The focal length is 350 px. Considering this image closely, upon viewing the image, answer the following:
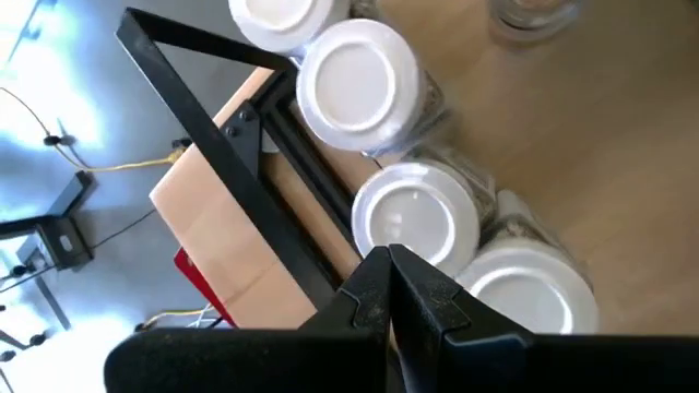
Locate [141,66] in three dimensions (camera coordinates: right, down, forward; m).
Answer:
(-0.071, -0.045, 0.118)

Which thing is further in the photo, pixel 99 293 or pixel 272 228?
pixel 99 293

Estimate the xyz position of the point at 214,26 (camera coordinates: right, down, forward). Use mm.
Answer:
(-476, -599, 1217)

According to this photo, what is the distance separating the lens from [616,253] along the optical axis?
0.758 ft

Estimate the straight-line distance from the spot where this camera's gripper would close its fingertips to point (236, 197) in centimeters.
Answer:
5.2

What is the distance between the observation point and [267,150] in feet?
0.954

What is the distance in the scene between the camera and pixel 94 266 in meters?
1.687

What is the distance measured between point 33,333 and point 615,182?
9.137 feet

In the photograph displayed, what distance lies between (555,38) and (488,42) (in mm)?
33

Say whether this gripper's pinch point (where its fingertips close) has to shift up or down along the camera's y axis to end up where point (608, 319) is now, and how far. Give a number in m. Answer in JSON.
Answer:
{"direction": "down", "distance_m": 0.063}

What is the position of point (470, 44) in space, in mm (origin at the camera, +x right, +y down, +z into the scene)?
(67, -89, 201)

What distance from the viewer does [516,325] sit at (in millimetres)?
60

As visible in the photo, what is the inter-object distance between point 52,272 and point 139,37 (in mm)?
2313

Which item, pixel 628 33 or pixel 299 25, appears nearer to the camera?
pixel 299 25

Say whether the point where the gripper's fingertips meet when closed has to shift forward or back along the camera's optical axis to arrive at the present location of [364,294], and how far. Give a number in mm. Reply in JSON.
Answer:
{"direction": "back", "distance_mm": 38}

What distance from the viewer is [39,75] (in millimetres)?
1612

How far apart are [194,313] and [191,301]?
0.169 ft

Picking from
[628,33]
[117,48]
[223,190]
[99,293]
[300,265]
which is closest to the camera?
[300,265]

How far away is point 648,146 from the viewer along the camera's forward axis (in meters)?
0.180

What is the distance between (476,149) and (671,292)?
0.519 ft

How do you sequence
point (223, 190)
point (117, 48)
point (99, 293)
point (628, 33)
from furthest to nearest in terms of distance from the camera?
point (99, 293), point (117, 48), point (223, 190), point (628, 33)

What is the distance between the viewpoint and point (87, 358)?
184.2 cm

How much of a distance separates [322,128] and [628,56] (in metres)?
0.163

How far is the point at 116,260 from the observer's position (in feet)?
5.298

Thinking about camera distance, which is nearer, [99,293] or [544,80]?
[544,80]

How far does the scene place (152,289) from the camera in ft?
5.089

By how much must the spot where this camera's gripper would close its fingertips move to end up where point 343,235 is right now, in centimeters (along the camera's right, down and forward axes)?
(-1.7, 0.9, 16.9)
